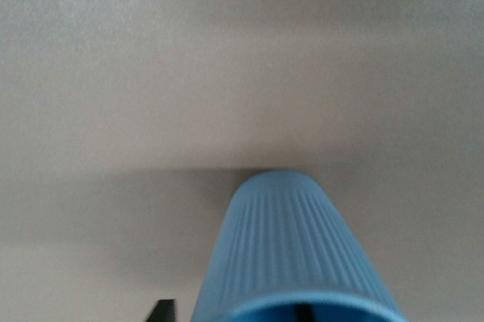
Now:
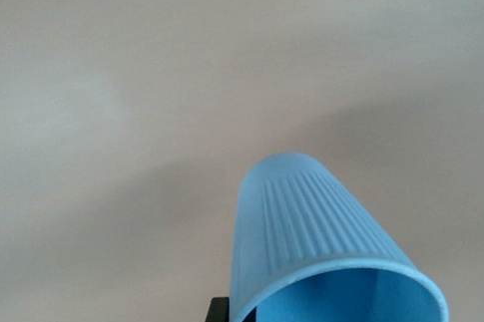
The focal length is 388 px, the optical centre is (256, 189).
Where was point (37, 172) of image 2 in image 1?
[188, 10]
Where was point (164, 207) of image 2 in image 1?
[390, 145]
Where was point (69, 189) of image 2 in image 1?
[237, 63]
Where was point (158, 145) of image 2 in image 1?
[440, 21]
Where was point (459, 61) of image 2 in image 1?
out of view
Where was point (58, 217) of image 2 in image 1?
[198, 111]
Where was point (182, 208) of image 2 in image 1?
[418, 155]
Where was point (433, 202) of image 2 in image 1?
out of view
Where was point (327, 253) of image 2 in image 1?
moved
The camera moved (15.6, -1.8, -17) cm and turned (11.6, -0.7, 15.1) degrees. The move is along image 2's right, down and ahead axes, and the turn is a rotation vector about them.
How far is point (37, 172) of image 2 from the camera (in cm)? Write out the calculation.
Same point in image 1: (188, 10)
Lens distortion: small
Without the rotation = (188, 10) rotated by (-11.6, 0.7, -15.1) degrees = (165, 119)
Parallax in x = 165 − 37 = 128 px
Pixels from centre = 165 − 256 = -91 px
Depth = (focal length × move right − pixels from centre × move ahead) ÷ parallax = (388 × 15.6 − (-91) × (-17)) ÷ 128 = (6052.8 − 1547) ÷ 128 = 4505.8 ÷ 128 = 35.2 cm
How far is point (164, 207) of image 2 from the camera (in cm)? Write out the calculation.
Same point in image 1: (390, 145)
Lens distortion: small
Without the rotation = (390, 145) rotated by (-11.6, 0.7, -15.1) degrees = (388, 189)
Parallax in x = 388 − 164 = 224 px
Pixels from centre = 388 − 256 = 132 px
Depth = (focal length × move right − pixels from centre × move ahead) ÷ parallax = (388 × 15.6 − 132 × (-17)) ÷ 224 = (6052.8 − (-2244)) ÷ 224 = 8296.8 ÷ 224 = 37.0 cm
